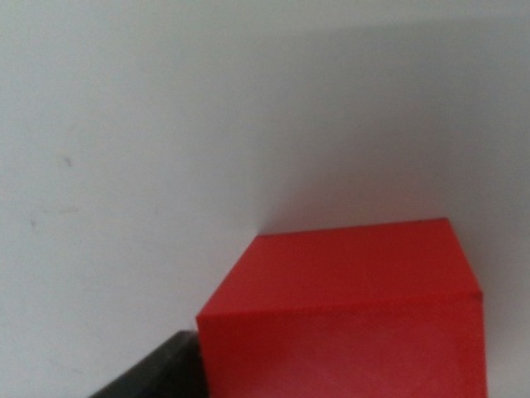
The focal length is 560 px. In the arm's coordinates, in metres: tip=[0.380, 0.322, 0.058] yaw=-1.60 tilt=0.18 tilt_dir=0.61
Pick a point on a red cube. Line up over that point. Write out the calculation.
Red cube: pixel (346, 337)
Where the gripper would land: (377, 373)
Error right in the image ≈ -0.005 m
Error up in the image ≈ 0.014 m
Image right, in the arm's axes = (cos(yaw), sin(yaw)) = (cos(-1.60), sin(-1.60)) = (-0.029, -1.000)
Image up, in the arm's axes = (-sin(yaw), cos(yaw)) = (1.000, -0.029)
Move = error right · image right + error up · image up = -0.005 · (-0.029, -1.000) + 0.014 · (1.000, -0.029) = (0.014, 0.005) m
Target = tip + move = (0.380, 0.322) + (0.014, 0.005) = (0.394, 0.327) m
Distance to move = √(0.014² + 0.005²) = 0.015 m
Lined up already (within 0.02 m)? 0.015 < 0.02, so yes
